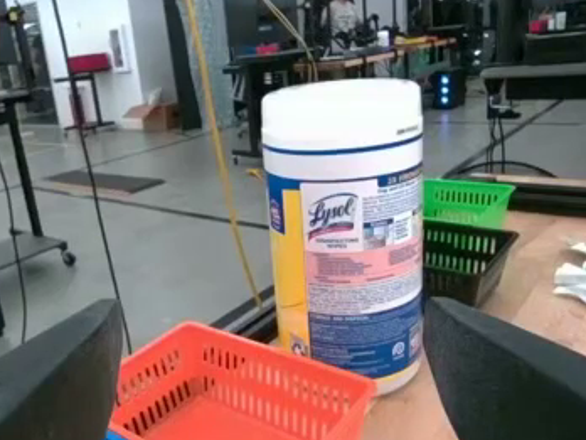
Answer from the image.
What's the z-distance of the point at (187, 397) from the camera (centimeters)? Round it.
Approx. 39 centimeters.
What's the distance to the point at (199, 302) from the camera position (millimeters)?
Approx. 2157 millimeters.
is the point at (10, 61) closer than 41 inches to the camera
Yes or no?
No.
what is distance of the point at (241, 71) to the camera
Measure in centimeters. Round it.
Approx. 443 centimeters.
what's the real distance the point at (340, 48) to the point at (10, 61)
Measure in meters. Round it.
Approx. 2.79 meters.
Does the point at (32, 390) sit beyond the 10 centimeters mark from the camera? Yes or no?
No.
